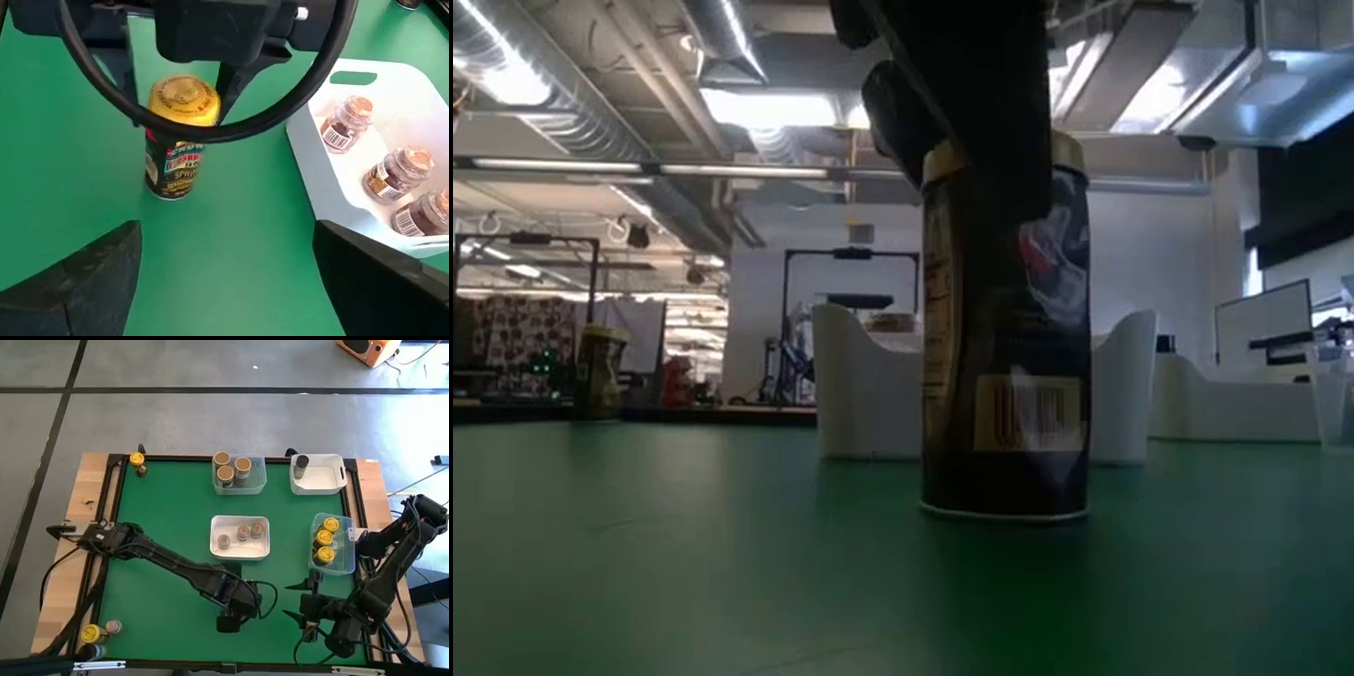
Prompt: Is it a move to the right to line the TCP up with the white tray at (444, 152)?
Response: Yes

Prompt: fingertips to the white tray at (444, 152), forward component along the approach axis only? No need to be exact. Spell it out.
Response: Twenty-two centimetres

